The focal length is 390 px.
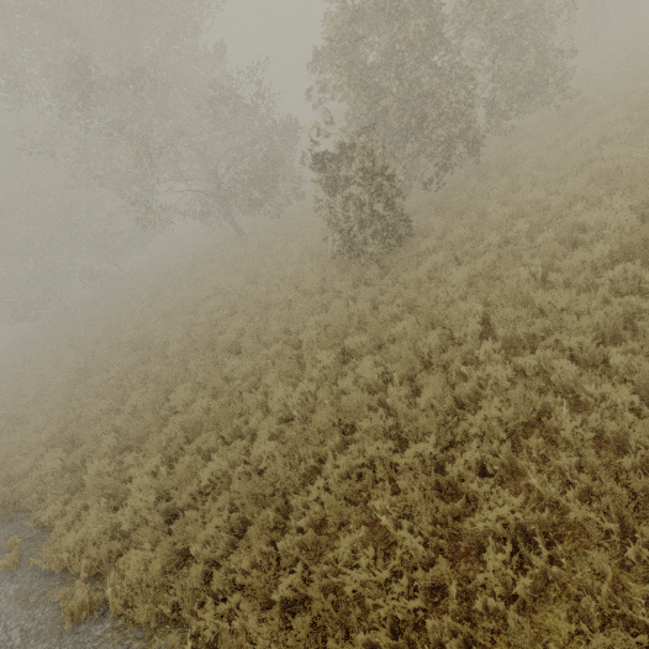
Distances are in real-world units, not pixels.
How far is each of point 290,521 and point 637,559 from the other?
13.8 ft

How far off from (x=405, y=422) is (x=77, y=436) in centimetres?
1003

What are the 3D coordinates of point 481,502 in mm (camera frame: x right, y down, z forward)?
(1801, 2038, 4375)

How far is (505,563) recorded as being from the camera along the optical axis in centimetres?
387

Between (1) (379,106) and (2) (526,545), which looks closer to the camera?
(2) (526,545)

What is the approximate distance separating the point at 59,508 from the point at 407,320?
8428 mm

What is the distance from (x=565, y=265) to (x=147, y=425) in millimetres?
10108

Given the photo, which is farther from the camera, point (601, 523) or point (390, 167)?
point (390, 167)

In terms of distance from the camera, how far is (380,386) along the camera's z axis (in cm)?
725

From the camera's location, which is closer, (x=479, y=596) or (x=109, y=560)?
(x=479, y=596)

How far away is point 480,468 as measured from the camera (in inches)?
197

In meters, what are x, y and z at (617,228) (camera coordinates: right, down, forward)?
(5.59, -1.81, 7.30)

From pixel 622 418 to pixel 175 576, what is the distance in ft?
19.9

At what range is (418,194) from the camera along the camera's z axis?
15.2m

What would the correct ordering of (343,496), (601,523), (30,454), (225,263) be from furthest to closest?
(225,263)
(30,454)
(343,496)
(601,523)

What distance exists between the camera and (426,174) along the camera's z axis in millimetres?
17097

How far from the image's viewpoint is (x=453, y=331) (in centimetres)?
713

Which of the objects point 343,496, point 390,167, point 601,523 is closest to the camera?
point 601,523

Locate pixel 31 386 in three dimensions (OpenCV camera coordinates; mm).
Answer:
(-13709, 2958, 19179)

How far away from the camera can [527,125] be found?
15975mm

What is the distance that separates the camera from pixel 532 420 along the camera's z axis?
17.1ft

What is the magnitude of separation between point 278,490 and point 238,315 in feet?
26.7
